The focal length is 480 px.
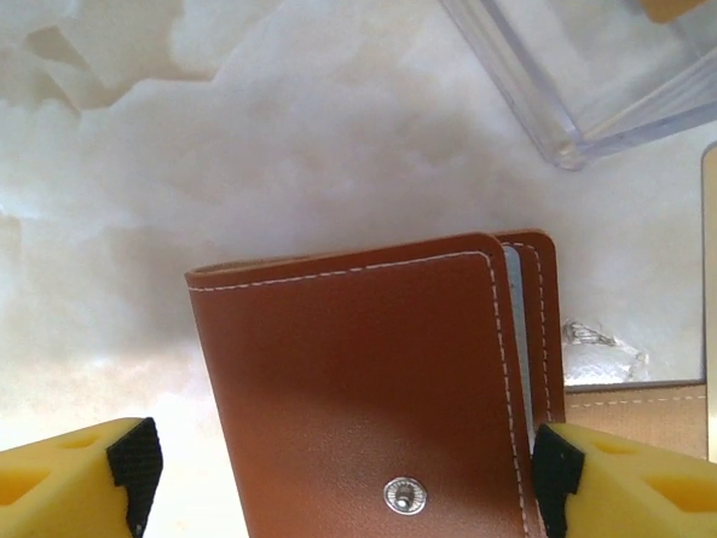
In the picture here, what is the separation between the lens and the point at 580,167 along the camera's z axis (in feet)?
0.345

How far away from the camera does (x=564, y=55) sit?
0.330 ft

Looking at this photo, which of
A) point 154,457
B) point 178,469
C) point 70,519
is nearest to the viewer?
point 70,519

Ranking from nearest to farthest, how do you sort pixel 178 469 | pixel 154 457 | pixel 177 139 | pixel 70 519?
pixel 70 519 < pixel 154 457 < pixel 177 139 < pixel 178 469

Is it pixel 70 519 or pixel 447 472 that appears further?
pixel 447 472

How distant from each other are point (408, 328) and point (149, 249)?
69 mm

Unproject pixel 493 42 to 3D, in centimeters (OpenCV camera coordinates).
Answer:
(2.9, -4.8, 10.1)

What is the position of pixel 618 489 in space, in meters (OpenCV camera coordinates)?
(0.036, 0.031, 0.067)

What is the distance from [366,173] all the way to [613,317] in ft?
0.217

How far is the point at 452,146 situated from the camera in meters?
0.107

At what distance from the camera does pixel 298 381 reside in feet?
0.339

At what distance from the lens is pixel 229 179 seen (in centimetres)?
11.3

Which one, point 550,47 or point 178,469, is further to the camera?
point 178,469

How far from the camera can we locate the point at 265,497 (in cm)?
11.2

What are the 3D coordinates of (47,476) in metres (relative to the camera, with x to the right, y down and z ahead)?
(-0.044, 0.030, 0.066)

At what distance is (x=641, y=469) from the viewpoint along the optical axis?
0.071m

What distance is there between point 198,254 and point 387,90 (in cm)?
6.0

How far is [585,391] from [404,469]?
0.160 ft

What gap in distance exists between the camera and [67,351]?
0.128m

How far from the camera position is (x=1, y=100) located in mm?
114

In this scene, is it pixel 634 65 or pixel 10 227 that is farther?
pixel 10 227

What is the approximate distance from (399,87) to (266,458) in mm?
89

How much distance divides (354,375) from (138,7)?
96 millimetres
